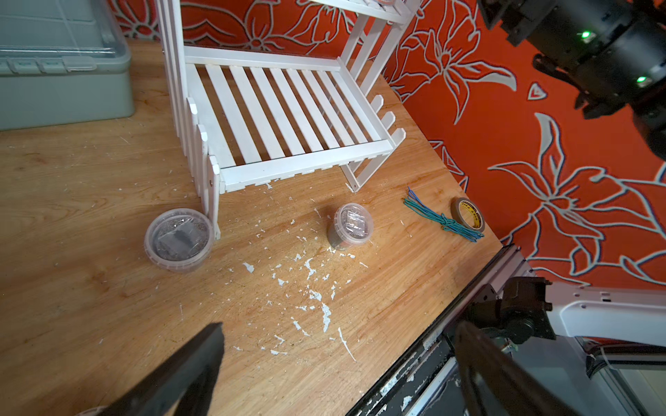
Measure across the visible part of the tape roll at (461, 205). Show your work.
Actual size ≈ 10.8 cm
Edges: (452, 202), (485, 227)
Apparent size = √((485 − 452)² + (227 − 202)²) = 41 px
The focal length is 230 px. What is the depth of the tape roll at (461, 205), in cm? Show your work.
Distance = focal length × actual size ÷ apparent size = 230 × 10.8 ÷ 41 = 60.6 cm
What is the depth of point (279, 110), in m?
0.34
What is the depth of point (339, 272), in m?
0.41
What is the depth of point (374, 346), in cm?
37.5
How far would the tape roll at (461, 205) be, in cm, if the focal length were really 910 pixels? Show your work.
Distance = focal length × actual size ÷ apparent size = 910 × 10.8 ÷ 41 = 239.7 cm
